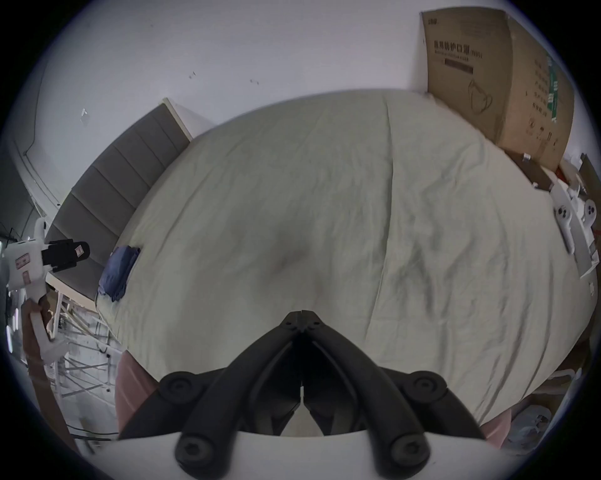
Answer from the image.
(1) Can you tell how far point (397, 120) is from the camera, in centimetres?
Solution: 38.7
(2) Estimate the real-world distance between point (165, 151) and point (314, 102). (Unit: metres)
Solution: 0.866
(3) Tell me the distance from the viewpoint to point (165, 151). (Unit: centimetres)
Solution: 75.8
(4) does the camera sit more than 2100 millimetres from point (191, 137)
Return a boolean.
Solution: false
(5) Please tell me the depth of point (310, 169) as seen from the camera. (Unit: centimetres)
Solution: 33.9
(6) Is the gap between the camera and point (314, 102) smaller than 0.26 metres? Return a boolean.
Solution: false
